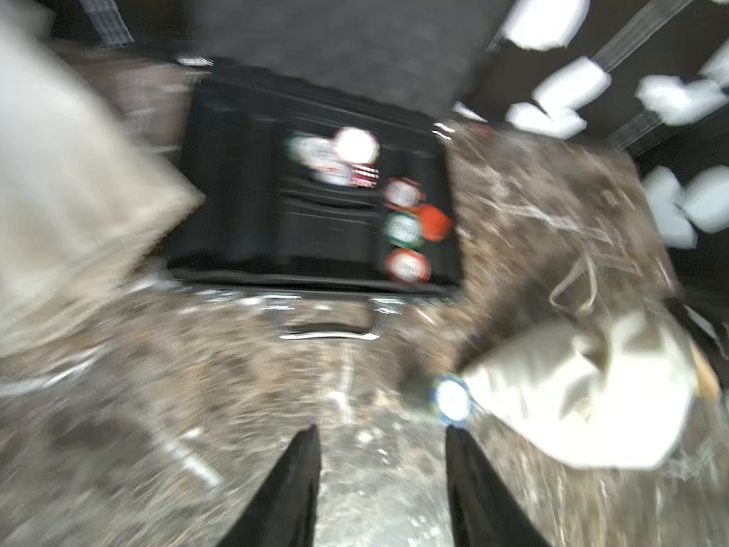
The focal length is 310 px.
The bag seen at (594, 396) — depth (inches)?

10.6in

The surface at (301, 263) is how far from the surface at (318, 241) (inches)?

1.2in

distance camera the surface at (318, 241)
I need it in inches.

12.9in

Which one is farther, camera-wise: the surface at (301, 263) or the surface at (277, 481)?

the surface at (301, 263)

Which object lies further away from the lens, the surface at (81, 517) or the surface at (395, 313)?

the surface at (395, 313)

Give me the depth of the surface at (696, 507). I need it in inches.

15.5in

